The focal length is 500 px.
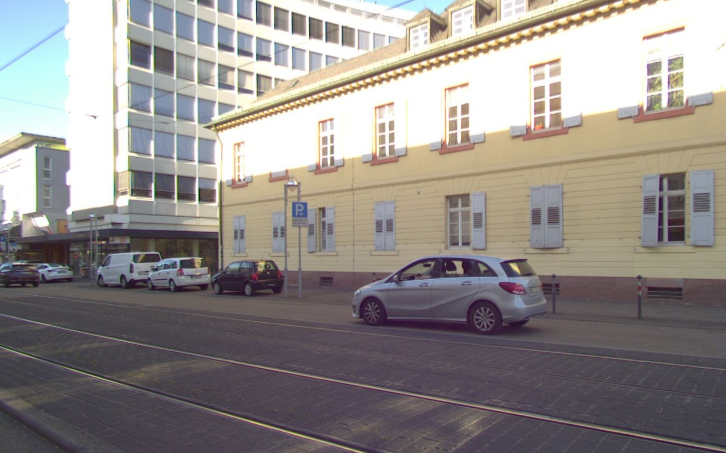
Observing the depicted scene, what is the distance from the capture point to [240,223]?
28.0m

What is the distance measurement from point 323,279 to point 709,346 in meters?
17.5

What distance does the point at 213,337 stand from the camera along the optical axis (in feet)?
30.0

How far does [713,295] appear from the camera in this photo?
1299 cm

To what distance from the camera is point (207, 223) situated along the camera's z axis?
42482 mm

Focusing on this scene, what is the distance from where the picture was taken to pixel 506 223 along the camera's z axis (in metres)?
17.2

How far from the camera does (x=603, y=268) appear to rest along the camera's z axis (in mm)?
14972

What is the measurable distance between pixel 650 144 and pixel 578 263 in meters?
3.95

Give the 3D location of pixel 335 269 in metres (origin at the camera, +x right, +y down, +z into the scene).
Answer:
(-1.22, 1.93, 22.84)

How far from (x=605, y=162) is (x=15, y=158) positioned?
61.7 meters

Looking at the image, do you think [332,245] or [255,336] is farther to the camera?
[332,245]

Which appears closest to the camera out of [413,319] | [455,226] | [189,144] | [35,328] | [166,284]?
[413,319]

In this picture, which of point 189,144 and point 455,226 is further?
point 189,144

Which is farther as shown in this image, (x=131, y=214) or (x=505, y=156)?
(x=131, y=214)

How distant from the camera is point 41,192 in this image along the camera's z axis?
171ft

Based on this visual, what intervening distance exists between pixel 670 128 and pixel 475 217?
21.7ft

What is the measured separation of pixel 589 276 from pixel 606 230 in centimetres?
147

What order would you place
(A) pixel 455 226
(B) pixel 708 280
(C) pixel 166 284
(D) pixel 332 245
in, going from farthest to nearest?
(C) pixel 166 284 > (D) pixel 332 245 > (A) pixel 455 226 > (B) pixel 708 280

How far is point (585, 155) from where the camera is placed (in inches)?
607

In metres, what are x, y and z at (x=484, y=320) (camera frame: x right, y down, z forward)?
(2.32, 1.73, 9.33)

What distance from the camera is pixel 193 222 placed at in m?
41.8

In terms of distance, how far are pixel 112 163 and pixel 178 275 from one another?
19.8m

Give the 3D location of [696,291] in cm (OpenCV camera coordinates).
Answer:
(922, 173, 1329)
